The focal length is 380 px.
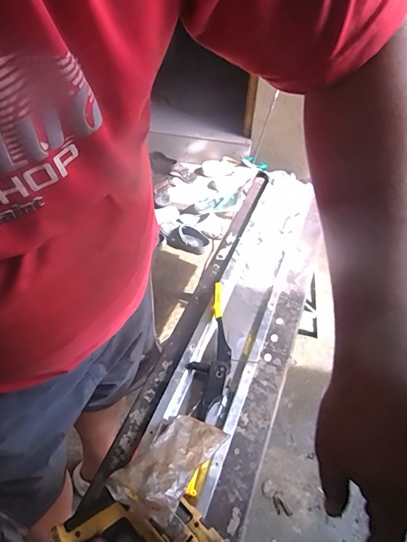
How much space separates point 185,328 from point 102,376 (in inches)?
11.36

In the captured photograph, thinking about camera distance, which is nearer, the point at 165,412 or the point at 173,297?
the point at 165,412

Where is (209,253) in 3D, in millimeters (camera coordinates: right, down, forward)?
(26, -82, 1771)

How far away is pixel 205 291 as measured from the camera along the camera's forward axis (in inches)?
37.80

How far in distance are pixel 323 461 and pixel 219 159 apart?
180.1 cm

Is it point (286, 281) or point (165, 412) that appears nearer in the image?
point (165, 412)

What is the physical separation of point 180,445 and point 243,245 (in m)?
0.591

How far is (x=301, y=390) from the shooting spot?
134.5cm

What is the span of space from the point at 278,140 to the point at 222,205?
43.2 centimetres

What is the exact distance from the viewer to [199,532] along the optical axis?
580mm

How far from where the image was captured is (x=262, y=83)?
5.614 feet

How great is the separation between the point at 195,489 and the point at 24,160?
0.649 metres

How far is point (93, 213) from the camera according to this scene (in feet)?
0.989

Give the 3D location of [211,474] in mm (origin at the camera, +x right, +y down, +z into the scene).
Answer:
(15, 366, 690)

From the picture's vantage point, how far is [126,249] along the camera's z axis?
13.76 inches

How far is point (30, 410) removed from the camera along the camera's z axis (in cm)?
51.0

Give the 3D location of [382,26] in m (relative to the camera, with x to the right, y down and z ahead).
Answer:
(0.108, -0.148, 0.232)

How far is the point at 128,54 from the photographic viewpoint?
205 millimetres

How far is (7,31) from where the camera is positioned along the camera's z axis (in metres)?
0.161

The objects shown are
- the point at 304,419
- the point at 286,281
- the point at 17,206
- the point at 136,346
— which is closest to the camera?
the point at 17,206

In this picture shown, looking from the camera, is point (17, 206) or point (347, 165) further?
point (347, 165)

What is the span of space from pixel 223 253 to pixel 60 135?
34.28 inches

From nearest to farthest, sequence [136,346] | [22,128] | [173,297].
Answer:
[22,128], [136,346], [173,297]
